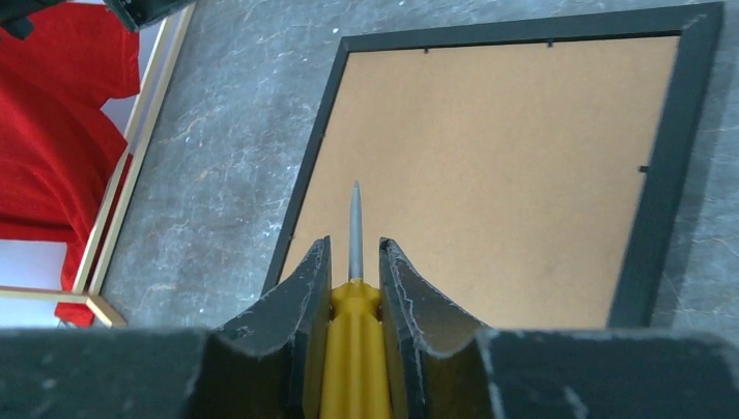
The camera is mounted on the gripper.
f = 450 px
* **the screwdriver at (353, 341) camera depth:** 10 centimeters
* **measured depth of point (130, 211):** 79 centimeters
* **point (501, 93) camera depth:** 37 centimeters
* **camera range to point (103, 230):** 78 centimeters
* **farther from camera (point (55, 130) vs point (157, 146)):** point (157, 146)
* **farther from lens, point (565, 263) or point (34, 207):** point (34, 207)
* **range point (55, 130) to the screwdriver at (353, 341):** 73 centimeters
